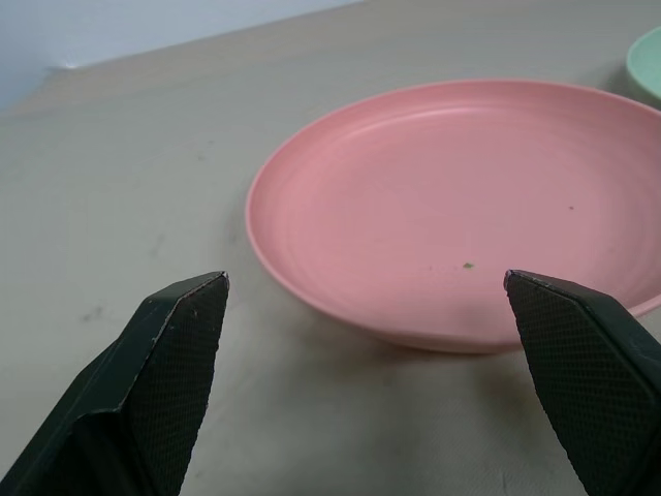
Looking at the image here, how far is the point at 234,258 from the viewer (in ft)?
0.67

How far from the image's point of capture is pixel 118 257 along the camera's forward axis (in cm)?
22.4

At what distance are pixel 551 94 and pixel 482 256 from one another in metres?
0.12

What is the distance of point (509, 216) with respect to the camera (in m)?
0.18

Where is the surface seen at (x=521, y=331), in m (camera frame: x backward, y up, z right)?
(-0.097, -0.020, 0.046)

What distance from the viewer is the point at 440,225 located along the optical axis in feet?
0.61

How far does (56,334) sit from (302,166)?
150 millimetres

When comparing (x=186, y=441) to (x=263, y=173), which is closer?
(x=186, y=441)

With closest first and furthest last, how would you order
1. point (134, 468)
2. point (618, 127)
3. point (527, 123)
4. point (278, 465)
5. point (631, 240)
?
point (134, 468)
point (278, 465)
point (631, 240)
point (618, 127)
point (527, 123)

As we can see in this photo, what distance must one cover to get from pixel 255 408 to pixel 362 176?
137 millimetres

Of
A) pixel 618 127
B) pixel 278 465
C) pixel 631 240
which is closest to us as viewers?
pixel 278 465

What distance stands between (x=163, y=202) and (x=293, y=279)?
0.14 m

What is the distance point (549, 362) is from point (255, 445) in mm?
91

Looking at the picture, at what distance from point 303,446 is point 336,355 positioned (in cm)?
3.4

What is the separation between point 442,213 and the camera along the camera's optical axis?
0.633 ft

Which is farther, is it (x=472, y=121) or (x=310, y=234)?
(x=472, y=121)

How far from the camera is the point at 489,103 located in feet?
0.82

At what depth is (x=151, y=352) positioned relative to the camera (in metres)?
0.07

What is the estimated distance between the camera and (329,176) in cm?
23.3

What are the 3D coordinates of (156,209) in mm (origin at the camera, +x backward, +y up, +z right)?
(-253, 25, -108)

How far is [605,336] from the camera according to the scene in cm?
6.7

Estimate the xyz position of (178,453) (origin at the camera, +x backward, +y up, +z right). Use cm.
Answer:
(-7.2, -3.7, -2.7)

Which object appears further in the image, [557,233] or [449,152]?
[449,152]
